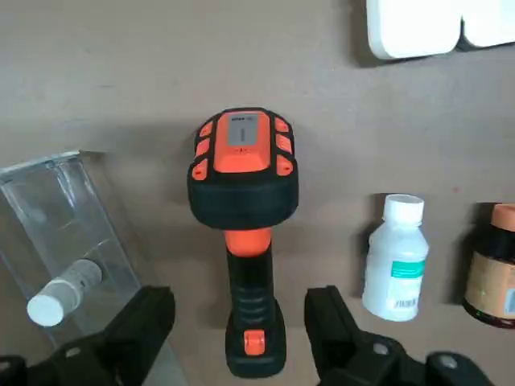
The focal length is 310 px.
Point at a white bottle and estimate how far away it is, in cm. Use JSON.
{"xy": [395, 258], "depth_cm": 24.3}
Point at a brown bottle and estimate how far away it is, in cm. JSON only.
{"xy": [492, 278], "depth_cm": 25.4}
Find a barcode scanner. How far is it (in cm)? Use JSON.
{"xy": [245, 200], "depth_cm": 16.6}
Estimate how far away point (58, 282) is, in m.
0.244
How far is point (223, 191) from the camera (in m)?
0.165
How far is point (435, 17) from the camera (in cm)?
21.4
